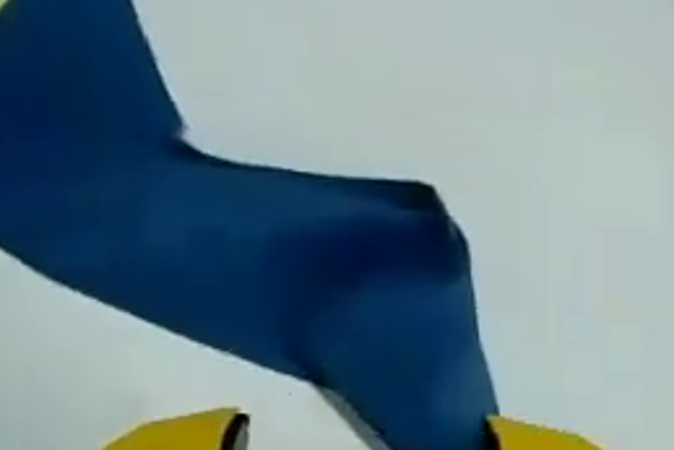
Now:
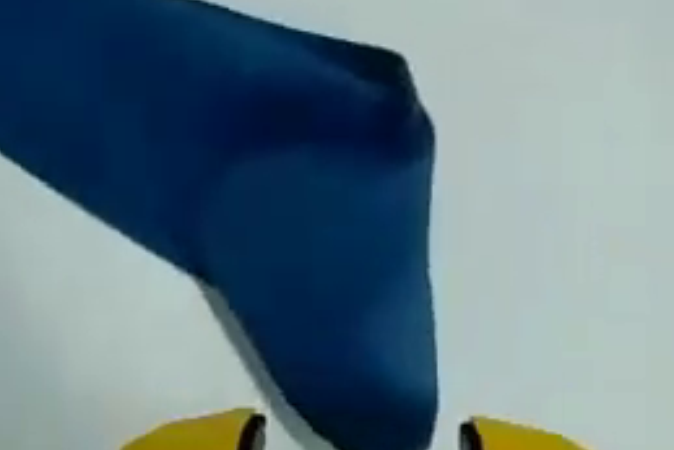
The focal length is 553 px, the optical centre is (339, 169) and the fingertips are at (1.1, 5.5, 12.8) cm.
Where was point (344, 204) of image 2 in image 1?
[416, 317]
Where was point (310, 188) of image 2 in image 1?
[386, 304]
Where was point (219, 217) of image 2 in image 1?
[325, 340]
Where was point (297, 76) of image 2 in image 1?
[356, 220]
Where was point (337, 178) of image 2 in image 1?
[404, 292]
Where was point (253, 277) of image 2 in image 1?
[361, 377]
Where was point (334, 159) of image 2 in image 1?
[400, 279]
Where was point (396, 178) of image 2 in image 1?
[449, 290]
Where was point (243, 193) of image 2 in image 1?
[337, 317]
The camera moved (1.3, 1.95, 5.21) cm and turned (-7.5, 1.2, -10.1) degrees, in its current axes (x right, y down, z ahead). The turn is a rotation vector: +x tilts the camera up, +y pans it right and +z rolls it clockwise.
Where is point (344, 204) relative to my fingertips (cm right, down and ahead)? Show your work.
In image 1: (416, 317)
Lens distortion: too large to triangulate
Depth ≈ 14.8 cm
Right of the camera = (x - centre x) × depth / focal length = (344 - 339) × 14.8 / 553 = 0.1 cm
Down from the camera = (y - centre y) × depth / focal length = (204 - 169) × 14.8 / 553 = 0.9 cm
From the fingertips = (right, down, depth) - fingertips = (0.1, 0.9, 14.8) - (1.1, 5.5, 12.8) = (-1.0, -4.6, 2.0) cm
Between the fingers? no
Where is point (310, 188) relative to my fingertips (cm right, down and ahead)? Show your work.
In image 1: (386, 304)
Lens distortion: too large to triangulate
Depth ≈ 14.8 cm
Right of the camera = (x - centre x) × depth / focal length = (310 - 339) × 14.8 / 553 = -0.8 cm
Down from the camera = (y - centre y) × depth / focal length = (188 - 169) × 14.8 / 553 = 0.5 cm
From the fingertips = (right, down, depth) - fingertips = (-0.8, 0.5, 14.8) - (1.1, 5.5, 12.8) = (-1.9, -5.0, 2.0) cm
Between the fingers? no
